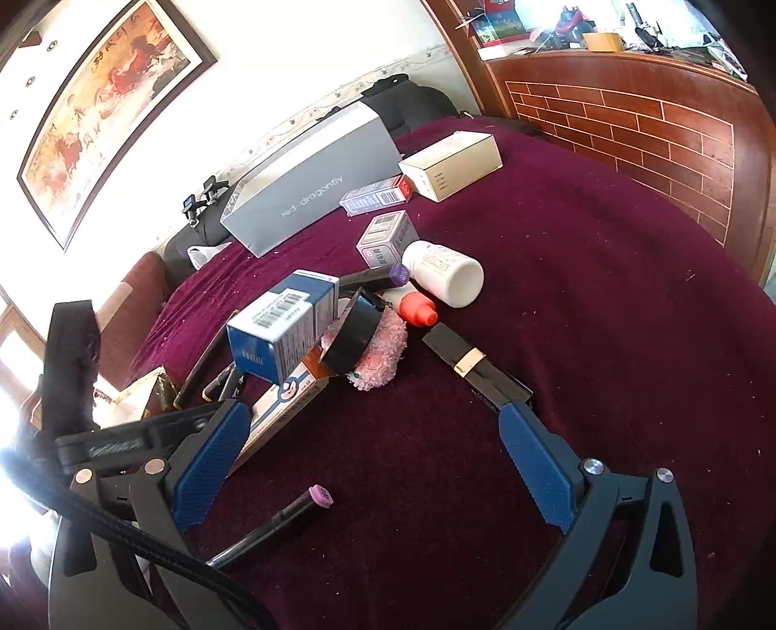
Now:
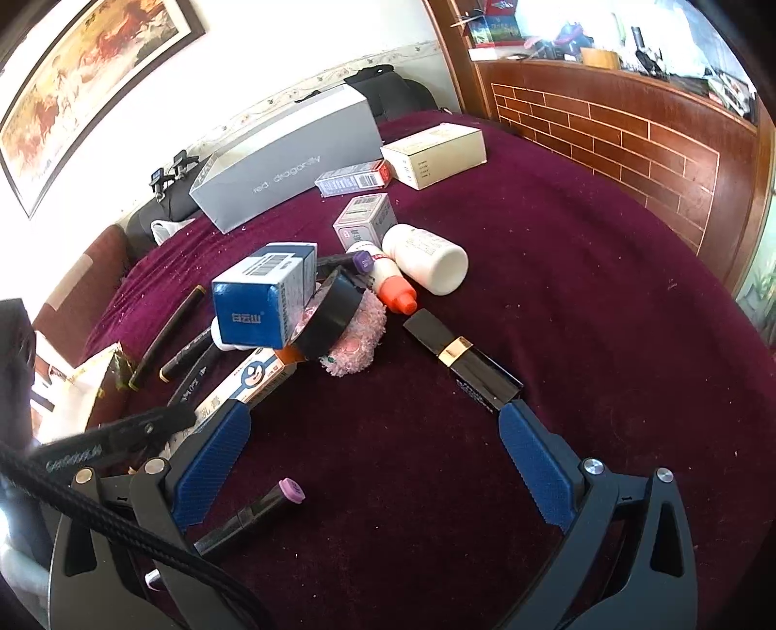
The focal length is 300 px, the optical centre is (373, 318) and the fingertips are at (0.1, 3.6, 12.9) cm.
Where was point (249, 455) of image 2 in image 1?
[284, 464]
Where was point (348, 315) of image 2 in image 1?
[370, 333]
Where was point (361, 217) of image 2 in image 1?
[382, 237]
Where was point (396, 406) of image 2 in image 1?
[418, 416]
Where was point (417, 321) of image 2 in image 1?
[434, 335]
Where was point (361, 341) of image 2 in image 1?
[383, 357]
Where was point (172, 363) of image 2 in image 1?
[214, 384]
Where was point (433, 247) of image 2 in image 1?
[447, 263]
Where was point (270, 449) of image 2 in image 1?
[302, 458]
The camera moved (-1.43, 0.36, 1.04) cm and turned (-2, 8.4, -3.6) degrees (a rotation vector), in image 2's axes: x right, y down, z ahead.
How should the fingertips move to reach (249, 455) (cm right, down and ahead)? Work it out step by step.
In image 1: (284, 464)
Lens distortion: too large to triangulate
Estimated depth ≈ 15.8 cm
Right of the camera ≈ -7.6 cm
Down from the camera ≈ 8.4 cm
Offset = (right, down, depth) − fingertips = (-7.6, 8.4, 15.8) − (0.1, 3.6, 12.9) = (-7.7, 4.8, 2.9) cm
Between the fingers? no
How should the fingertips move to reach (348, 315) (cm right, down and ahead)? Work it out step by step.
In image 1: (370, 333)
Lens distortion: small
Without the rotation = (370, 333) rotated by (2, -8.4, 3.6) degrees = (325, 321)
Parallax in x = 325 − 348 = -23 px
Pixels from centre = 325 − 373 = -48 px
Depth = (focal length × move right − pixels from centre × move ahead) / parallax = (300 × (-1.43) − (-48) × 1.04) / (-23) = (-429 − (-49.92)) / (-23) = -379.08 / (-23) = 16.5 cm
Right of the camera = (x − centre x) × depth / focal length = (348 − 373) × 16.5 / 300 = -1.4 cm
Down from the camera = (y − centre y) × depth / focal length = (315 − 318) × 16.5 / 300 = -0.2 cm
Offset = (right, down, depth) − fingertips = (-1.4, -0.2, 16.5) − (0.1, 3.6, 12.9) = (-1.5, -3.8, 3.6) cm
Between the fingers? no
